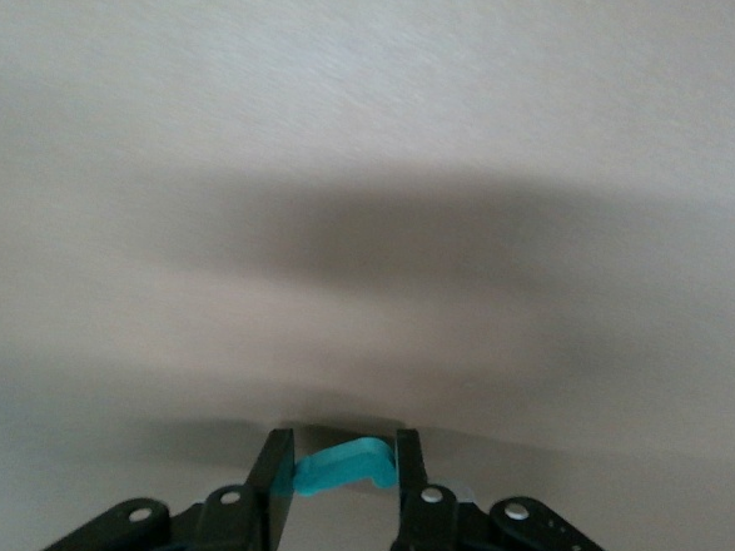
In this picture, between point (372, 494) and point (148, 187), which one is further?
point (372, 494)

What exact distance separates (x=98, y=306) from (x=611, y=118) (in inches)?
6.39

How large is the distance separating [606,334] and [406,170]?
0.258 feet

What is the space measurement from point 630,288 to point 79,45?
0.171m

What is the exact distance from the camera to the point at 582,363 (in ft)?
0.490

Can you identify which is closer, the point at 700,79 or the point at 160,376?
the point at 700,79

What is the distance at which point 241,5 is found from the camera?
0.128 m

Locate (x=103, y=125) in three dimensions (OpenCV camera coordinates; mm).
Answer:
(-76, -43, 139)

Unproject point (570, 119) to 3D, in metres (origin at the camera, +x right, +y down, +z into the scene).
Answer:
(0.055, -0.043, 0.131)

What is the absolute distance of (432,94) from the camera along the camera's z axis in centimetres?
13.1

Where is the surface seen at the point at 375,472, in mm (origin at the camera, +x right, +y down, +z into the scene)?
(2, 60, 148)

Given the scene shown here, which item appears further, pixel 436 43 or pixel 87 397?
pixel 87 397

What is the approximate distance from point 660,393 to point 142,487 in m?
0.177

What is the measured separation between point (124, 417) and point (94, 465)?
24 millimetres

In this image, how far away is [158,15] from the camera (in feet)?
0.427

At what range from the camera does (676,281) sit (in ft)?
0.462

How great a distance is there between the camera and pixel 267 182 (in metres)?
0.140

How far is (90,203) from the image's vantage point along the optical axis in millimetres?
145

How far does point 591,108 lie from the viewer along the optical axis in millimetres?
130

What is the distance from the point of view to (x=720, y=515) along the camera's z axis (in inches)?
6.33

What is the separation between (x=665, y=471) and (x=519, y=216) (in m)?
0.100
